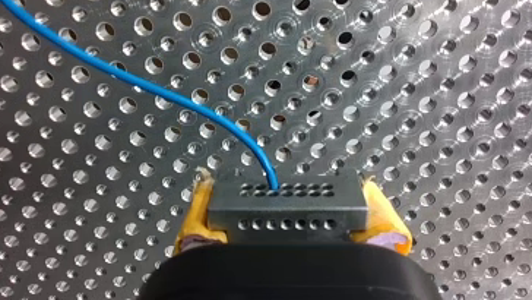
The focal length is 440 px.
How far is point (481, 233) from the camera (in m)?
0.272
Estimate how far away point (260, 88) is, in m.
0.235
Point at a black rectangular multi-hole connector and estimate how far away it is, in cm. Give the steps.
Position in the image: (310, 211)
Edge pixels: (209, 210), (365, 204)
Span in the image = sqrt((365 - 209)^2 + (210 - 204)^2) = 156 px
True span ≈ 4.2 cm
Distance from the camera = focal length * true span / span in the image = 440 * 4.2 / 156 = 11.8 cm
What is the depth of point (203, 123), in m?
0.245
